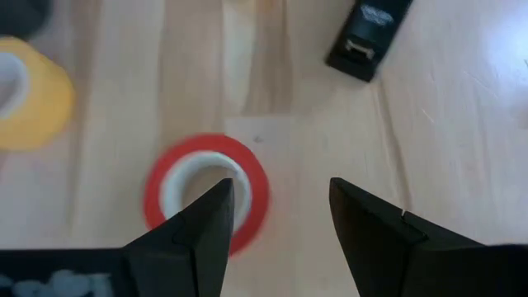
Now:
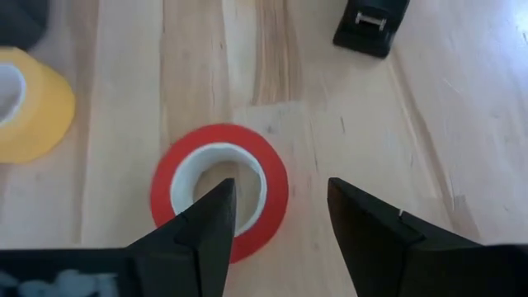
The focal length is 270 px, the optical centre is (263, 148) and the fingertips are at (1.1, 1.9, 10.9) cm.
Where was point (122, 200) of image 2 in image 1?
[114, 199]
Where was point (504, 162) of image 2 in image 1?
[462, 187]
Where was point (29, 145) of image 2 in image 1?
[27, 135]
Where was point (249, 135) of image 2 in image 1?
[236, 146]
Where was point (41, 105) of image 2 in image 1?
[41, 97]
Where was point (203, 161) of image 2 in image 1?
[192, 167]
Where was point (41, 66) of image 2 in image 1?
[41, 57]
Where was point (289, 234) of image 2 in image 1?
[271, 237]
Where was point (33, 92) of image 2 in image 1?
[34, 83]
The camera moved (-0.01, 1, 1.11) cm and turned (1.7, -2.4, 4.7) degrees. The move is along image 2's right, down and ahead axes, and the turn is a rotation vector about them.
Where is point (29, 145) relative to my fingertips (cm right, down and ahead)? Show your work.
Match in image 1: (27, 135)
Lens distortion: small
With the camera's turn undone = (27, 135) rotated by (-1.7, 2.4, -4.7) degrees = (46, 162)
Shift in x = 46 - 29 = 17 px
Pixels from centre = 46 - 263 = -217 px
Depth = (focal length * move right - pixels from centre * move ahead) / shift = (270 * (-0.01) - (-217) * 1.11) / 17 = (-2.7 - (-240.87)) / 17 = 238.17 / 17 = 14.0 cm
Right of the camera ≈ -12.3 cm
Down from the camera ≈ -0.1 cm
Offset = (right, down, depth) - fingertips = (-12.3, -0.1, 14.0) - (1.1, 1.9, 10.9) = (-13.4, -2.0, 3.1) cm
Would the fingertips close on that exact spot? no
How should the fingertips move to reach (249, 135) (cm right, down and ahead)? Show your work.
Match in image 1: (236, 146)
Lens distortion: small
With the camera's turn undone = (236, 146) rotated by (-1.7, 2.4, -4.7) degrees = (248, 156)
Shift in y = 156 - 135 = 21 px
Pixels from centre = 156 - 148 = 8 px
Depth = (focal length * move down - pixels from centre * move ahead) / shift = (270 * 1 - 8 * 1.11) / 21 = (270 - 8.88) / 21 = 261.12 / 21 = 12.4 cm
Right of the camera = (x - centre x) * depth / focal length = (249 - 263) * 12.4 / 270 = -0.6 cm
Down from the camera = (y - centre y) * depth / focal length = (135 - 148) * 12.4 / 270 = -0.6 cm
Offset = (right, down, depth) - fingertips = (-0.6, -0.6, 12.4) - (1.1, 1.9, 10.9) = (-1.7, -2.5, 1.5) cm
Would the fingertips close on that exact spot? no
